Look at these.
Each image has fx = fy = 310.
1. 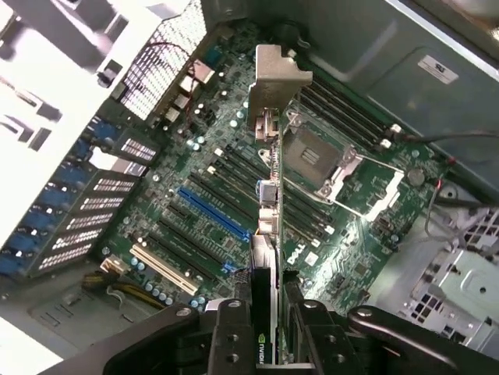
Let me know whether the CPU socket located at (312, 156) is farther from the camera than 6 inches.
Yes
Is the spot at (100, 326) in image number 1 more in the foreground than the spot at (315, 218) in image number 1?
Yes
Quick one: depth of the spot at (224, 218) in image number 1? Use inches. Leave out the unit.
13
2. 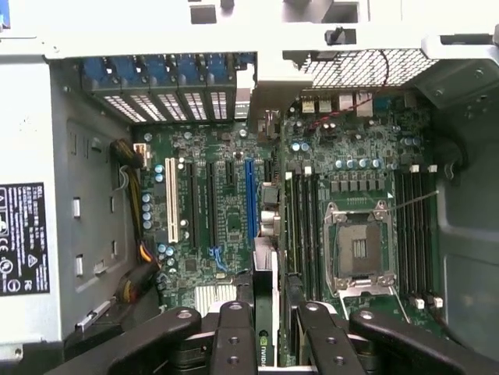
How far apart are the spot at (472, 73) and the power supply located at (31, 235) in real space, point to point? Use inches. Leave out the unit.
13
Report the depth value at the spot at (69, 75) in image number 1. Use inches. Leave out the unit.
14
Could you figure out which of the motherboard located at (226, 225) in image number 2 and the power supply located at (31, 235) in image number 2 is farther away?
motherboard
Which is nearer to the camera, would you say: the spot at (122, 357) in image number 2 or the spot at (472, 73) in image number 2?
spot at (122, 357) in image number 2
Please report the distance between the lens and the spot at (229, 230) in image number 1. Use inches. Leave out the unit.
14
